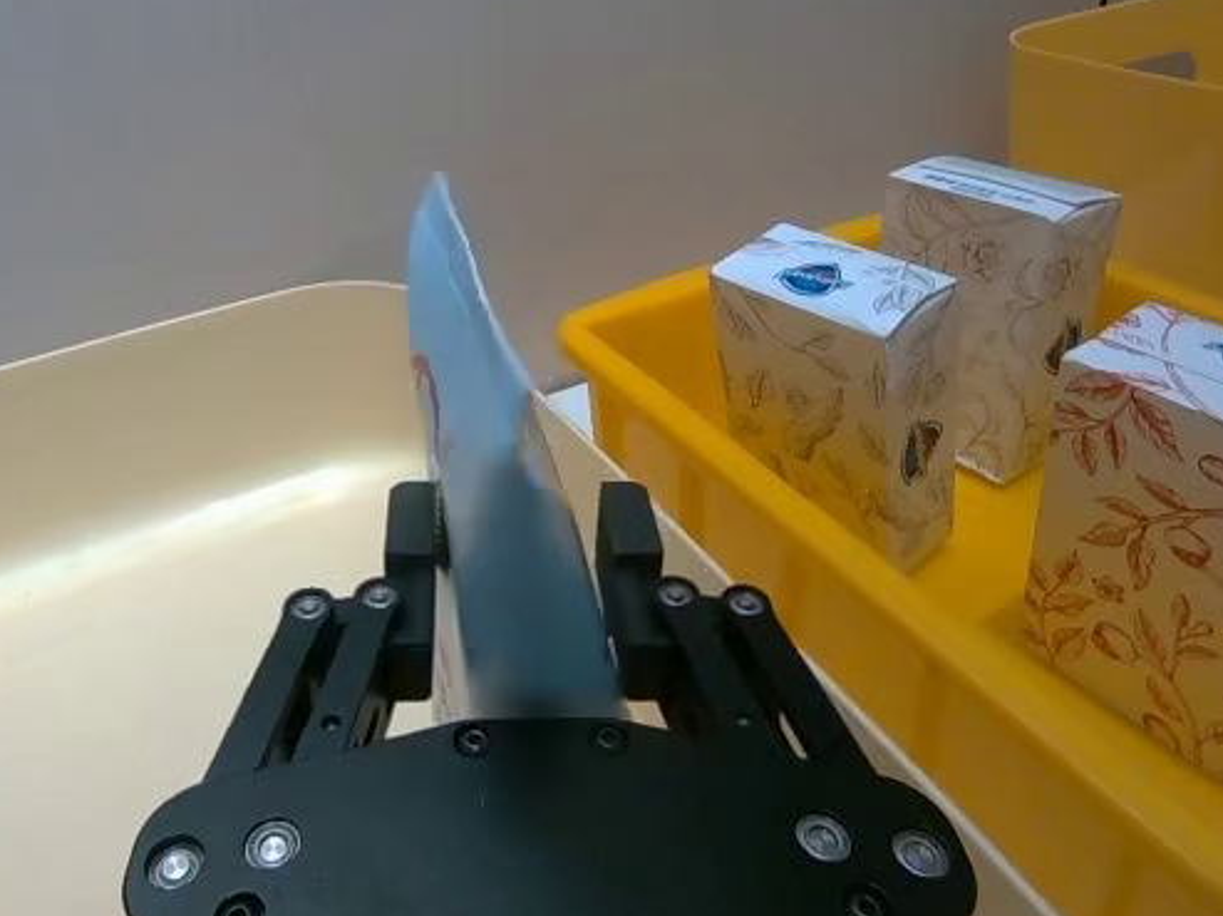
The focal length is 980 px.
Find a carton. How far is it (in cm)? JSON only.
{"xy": [839, 331], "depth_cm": 25.6}
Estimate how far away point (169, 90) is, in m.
0.324
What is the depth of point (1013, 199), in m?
0.304
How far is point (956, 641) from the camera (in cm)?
19.7
